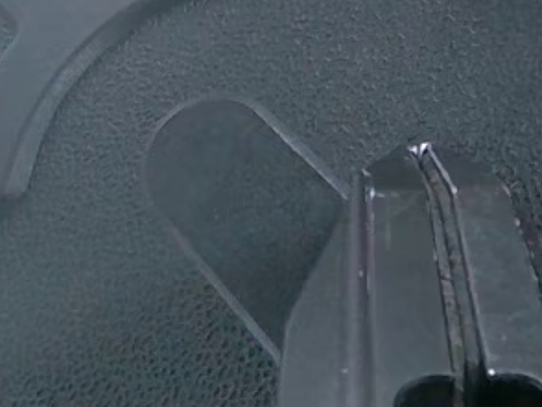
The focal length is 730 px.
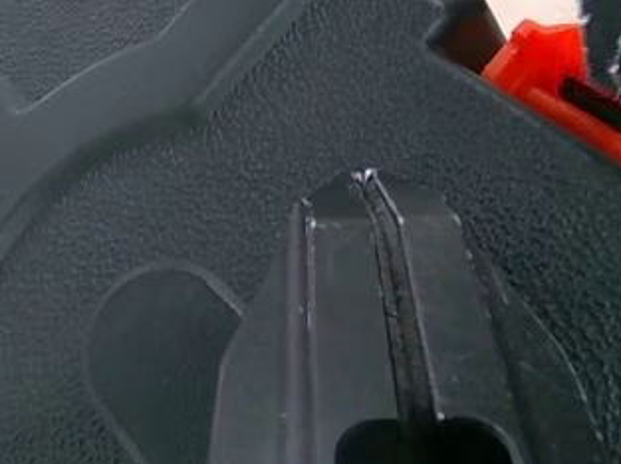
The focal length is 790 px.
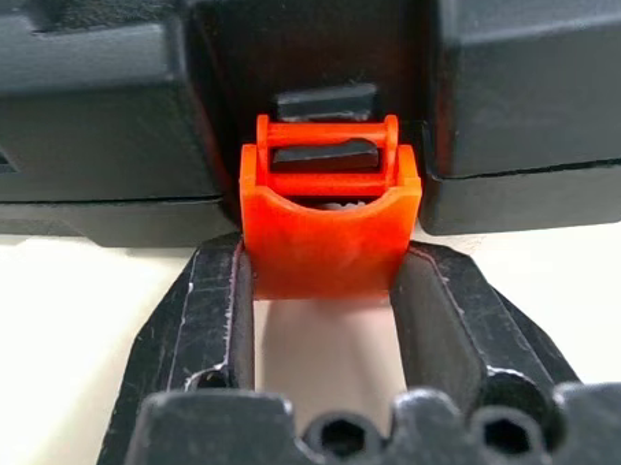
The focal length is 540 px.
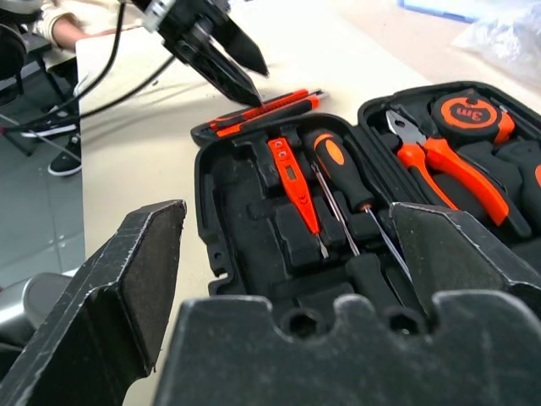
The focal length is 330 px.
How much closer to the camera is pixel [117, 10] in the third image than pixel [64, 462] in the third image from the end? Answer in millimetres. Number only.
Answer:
44
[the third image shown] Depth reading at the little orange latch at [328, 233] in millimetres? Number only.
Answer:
81
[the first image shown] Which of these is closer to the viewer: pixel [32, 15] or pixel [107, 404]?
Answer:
pixel [107, 404]
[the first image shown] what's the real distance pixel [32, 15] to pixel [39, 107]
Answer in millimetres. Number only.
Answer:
23
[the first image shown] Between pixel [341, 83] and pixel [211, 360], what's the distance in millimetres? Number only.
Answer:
47
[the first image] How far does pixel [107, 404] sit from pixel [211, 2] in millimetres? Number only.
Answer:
70
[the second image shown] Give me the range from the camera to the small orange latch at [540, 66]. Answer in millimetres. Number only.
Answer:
107
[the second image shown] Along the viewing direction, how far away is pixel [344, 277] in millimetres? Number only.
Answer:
71
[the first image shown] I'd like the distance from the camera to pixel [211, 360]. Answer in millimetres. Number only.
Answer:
109
